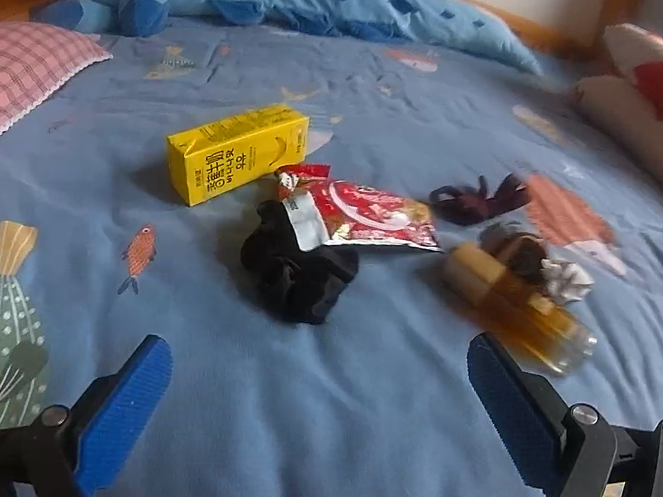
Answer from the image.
(1) Which way must the yellow drink carton located at [237, 152] move to reach the dark red cloth located at [481, 196], left or right?
1. right
2. left
Solution: 1
(2) The crumpled silver wrapper located at [568, 280] is fixed in place; which horizontal direction should the yellow drink carton located at [237, 152] be shifted to reach it?
1. right
2. left
Solution: 1
(3) If the yellow drink carton located at [237, 152] were slid to the black sock located at [297, 271], which way would it move in the image, down or up?
1. up
2. down
Solution: 2
(4) I need the dark red cloth located at [481, 196] at the red snack wrapper located at [367, 214]. Do I move it left or right in the picture?
1. left
2. right
Solution: 1
